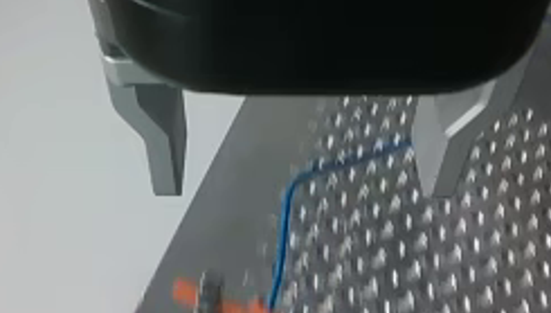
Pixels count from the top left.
How far into the scene is the spot at pixel column 59, row 305, counting from the camera? Reply in plain English.
Answer: Approximately 355mm.
I want to know how far the spot at pixel column 109, row 201 is from the camera. Reply in plain English.
Answer: I'd say 400mm.
Range to the spot at pixel column 21, row 305? Reply in plain English.
Answer: Depth: 353mm.
Is the spot at pixel column 286, row 275 nearer than 290mm to the camera or not? Write 1 for yes and 0 for no.
Answer: 0
